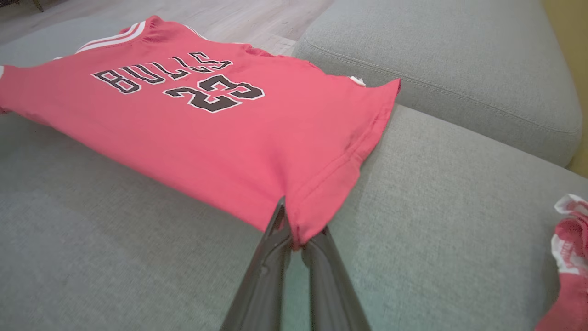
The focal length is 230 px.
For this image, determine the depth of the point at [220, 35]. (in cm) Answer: 107.6
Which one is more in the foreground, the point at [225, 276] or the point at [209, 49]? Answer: point at [225, 276]
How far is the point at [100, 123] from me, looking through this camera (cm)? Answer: 18.1
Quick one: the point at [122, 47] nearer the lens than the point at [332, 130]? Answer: No
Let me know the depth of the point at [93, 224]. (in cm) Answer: 17.3
